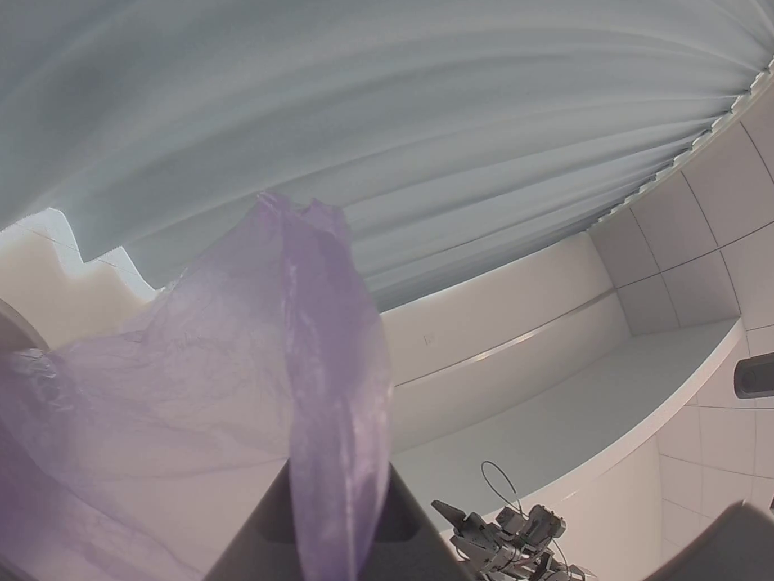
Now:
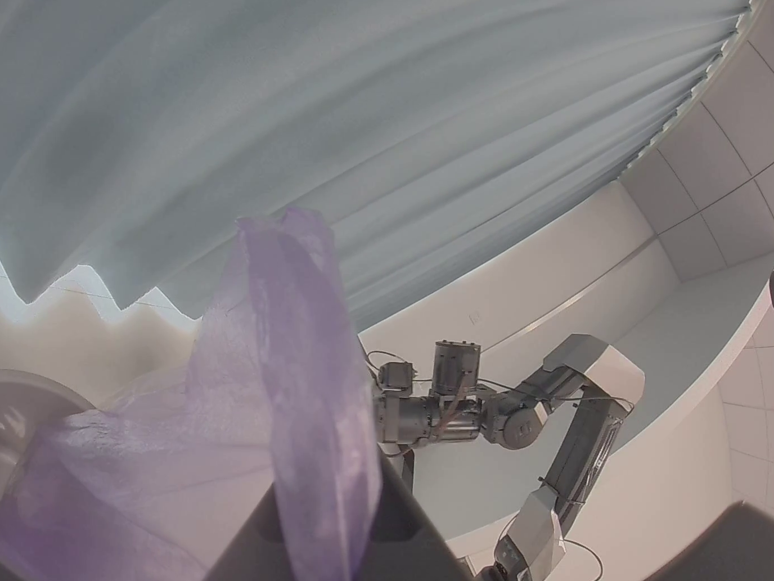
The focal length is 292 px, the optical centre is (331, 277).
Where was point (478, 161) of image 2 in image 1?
[457, 185]
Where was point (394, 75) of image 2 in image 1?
[395, 86]
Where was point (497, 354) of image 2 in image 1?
[444, 378]
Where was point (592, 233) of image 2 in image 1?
[553, 277]
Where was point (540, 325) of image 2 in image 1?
[490, 355]
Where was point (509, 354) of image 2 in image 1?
[456, 379]
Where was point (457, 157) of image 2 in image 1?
[438, 177]
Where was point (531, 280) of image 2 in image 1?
[488, 311]
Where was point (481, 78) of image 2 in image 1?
[475, 106]
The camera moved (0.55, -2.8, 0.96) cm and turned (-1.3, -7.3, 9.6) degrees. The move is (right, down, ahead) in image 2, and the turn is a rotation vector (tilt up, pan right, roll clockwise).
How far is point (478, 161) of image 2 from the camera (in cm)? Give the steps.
Match in image 1: (457, 185)
Lens distortion: too large to triangulate
Depth ≈ 65.9 cm
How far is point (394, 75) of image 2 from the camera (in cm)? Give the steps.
Match in image 1: (395, 86)
Lens distortion: too large to triangulate
Depth ≈ 39.9 cm
